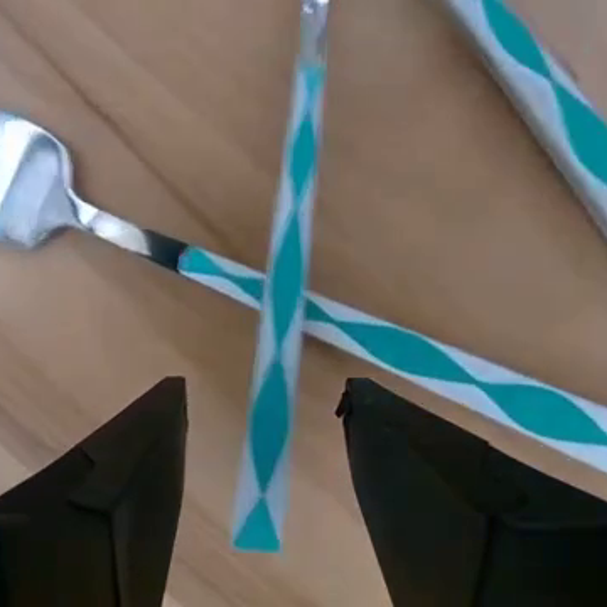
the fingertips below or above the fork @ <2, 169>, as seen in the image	below
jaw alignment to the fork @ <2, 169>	left 5.7 cm; up 4.4 cm
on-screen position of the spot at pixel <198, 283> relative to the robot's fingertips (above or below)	above
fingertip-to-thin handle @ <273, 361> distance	0.9 cm
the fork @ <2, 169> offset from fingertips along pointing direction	2.3 cm
